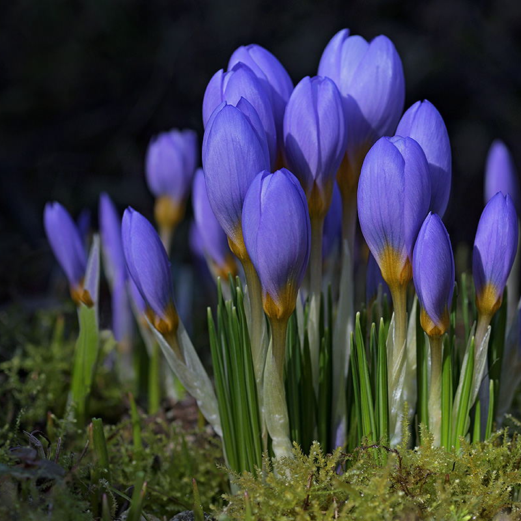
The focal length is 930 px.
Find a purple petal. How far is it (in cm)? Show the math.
Location: (432, 147)
Opposite edges: (418, 101), (444, 212)
Span in pixels = sqrt((444 - 418)**2 + (212 - 101)**2) = 114 px
Physical span ~ 4.0 cm
Depth = focal length * physical span / span in pixels = 930 * 4.0 / 114 = 32.6 cm
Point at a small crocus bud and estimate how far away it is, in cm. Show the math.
Location: (231, 169)
Opposite edges: (231, 105), (236, 255)
Span in pixels = sqrt((236 - 231)**2 + (255 - 105)**2) = 150 px
Physical span ~ 4.9 cm
Depth = focal length * physical span / span in pixels = 930 * 4.9 / 150 = 30.4 cm
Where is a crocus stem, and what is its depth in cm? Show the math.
Location: (277, 391)
Opposite edges: (275, 320), (277, 457)
Span in pixels = sqrt((277 - 275)**2 + (457 - 320)**2) = 137 px
Physical span ~ 4.8 cm
Depth = focal length * physical span / span in pixels = 930 * 4.8 / 137 = 32.6 cm
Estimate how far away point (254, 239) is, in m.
0.302
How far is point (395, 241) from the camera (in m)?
0.315
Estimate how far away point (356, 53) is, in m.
0.336
